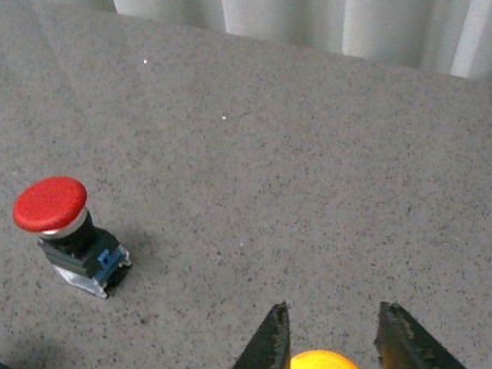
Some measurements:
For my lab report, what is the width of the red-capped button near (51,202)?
about 0.036 metres
